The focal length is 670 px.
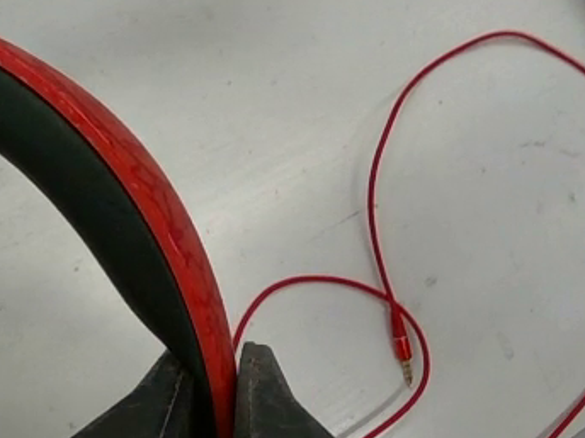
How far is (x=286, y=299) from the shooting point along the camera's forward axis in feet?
1.076

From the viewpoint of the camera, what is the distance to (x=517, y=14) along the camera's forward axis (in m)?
0.408

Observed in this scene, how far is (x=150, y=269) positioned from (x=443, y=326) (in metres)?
0.256

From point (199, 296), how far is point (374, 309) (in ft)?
0.760

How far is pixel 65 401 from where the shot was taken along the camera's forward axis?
290mm

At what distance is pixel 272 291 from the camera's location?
32.7cm

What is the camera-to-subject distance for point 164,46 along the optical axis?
350mm

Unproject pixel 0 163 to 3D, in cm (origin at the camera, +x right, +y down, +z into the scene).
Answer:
(-13.9, -2.6, 31.3)

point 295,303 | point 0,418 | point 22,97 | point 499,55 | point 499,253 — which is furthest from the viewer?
point 499,55

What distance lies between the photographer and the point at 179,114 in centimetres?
34.2

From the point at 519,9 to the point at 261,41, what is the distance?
0.517ft

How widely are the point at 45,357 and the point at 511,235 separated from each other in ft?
0.811

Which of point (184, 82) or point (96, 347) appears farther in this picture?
point (184, 82)

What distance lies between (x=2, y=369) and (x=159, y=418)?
0.228m

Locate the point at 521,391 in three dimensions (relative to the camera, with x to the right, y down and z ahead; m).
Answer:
(0.117, 0.089, 0.344)

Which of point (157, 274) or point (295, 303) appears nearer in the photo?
point (157, 274)

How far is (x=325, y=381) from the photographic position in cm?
32.1

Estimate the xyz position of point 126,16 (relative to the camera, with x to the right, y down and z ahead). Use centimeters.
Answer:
(-8.6, -10.4, 34.9)

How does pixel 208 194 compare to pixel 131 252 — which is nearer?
pixel 131 252

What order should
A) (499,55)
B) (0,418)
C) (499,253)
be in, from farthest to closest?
1. (499,55)
2. (499,253)
3. (0,418)

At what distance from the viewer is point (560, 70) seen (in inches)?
15.90

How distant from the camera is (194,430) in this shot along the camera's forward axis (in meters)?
0.105

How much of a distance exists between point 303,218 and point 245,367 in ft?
0.739
